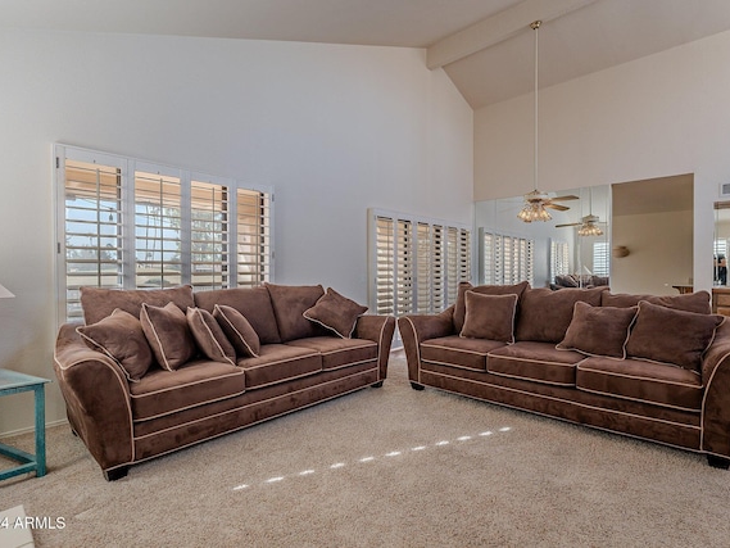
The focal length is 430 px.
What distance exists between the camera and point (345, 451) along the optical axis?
8.87 ft

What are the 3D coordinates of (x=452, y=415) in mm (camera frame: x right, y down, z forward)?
(688, 1108, 3328)

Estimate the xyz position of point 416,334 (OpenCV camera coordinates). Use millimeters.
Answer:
(490, 570, 4021)

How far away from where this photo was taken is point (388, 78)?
5871 mm

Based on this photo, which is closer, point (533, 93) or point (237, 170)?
point (237, 170)

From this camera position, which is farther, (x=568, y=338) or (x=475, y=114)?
(x=475, y=114)

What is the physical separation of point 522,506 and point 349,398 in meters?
1.96

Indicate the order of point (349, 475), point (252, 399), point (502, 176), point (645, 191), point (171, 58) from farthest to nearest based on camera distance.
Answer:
point (502, 176) → point (645, 191) → point (171, 58) → point (252, 399) → point (349, 475)

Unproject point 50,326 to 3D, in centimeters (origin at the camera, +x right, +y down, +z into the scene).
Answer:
(-227, 38, 320)

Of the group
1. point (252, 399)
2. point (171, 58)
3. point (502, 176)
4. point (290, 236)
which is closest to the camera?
point (252, 399)

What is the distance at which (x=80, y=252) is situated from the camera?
332 cm

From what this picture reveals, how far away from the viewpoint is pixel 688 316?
2878 millimetres

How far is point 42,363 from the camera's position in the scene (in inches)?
126

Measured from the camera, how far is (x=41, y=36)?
10.3 feet

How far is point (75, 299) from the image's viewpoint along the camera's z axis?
129 inches

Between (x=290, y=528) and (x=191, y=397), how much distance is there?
1.13m

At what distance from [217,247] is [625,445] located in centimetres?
370

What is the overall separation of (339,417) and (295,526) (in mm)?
1382

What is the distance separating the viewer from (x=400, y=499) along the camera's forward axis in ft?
6.98

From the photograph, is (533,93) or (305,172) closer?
(305,172)

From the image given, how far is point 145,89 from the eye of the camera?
367 centimetres

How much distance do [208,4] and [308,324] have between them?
280 centimetres

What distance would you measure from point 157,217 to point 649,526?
3918 mm
